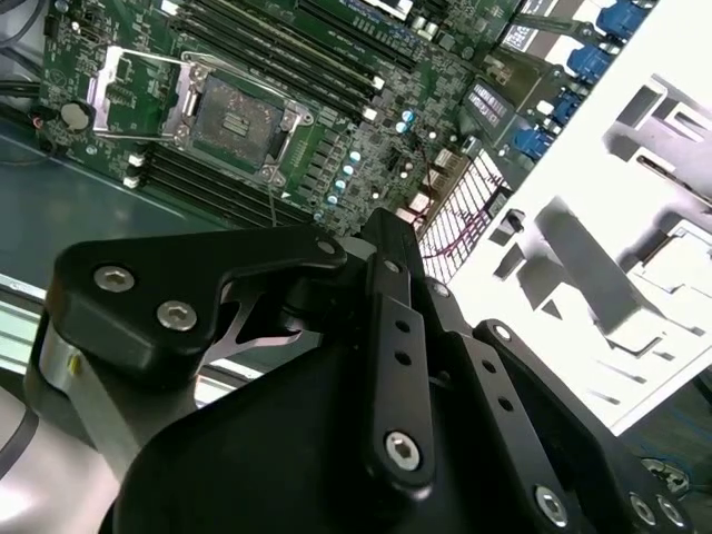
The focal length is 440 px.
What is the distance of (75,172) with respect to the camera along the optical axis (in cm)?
35.1

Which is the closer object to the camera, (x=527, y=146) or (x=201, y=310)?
(x=201, y=310)

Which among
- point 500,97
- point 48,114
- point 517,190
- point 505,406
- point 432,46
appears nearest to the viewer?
point 505,406

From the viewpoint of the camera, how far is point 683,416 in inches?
66.78

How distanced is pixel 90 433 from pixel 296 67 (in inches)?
11.52

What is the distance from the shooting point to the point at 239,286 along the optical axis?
0.095m

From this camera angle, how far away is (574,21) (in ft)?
0.688

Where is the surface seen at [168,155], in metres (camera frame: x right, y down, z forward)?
(-0.149, -0.086, 0.350)

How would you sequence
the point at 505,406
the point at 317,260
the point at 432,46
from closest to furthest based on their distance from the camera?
the point at 505,406, the point at 317,260, the point at 432,46

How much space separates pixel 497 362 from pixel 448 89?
0.267m

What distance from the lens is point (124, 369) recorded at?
2.82 inches

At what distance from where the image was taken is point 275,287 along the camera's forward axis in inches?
4.18

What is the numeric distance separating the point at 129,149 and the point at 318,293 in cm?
31.2

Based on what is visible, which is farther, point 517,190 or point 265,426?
point 517,190

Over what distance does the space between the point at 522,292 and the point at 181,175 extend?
330 millimetres

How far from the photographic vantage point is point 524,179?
0.648 feet

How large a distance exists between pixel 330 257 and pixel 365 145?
247mm

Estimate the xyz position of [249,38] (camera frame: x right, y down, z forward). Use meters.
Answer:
(-0.073, -0.156, 0.304)

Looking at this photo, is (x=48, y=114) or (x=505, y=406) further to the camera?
(x=48, y=114)

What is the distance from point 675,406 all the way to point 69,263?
83.18 inches

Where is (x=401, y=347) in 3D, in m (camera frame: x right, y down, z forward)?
(0.009, 0.017, 0.088)

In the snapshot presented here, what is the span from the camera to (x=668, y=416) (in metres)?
1.697

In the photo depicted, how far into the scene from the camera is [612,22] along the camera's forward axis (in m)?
0.192
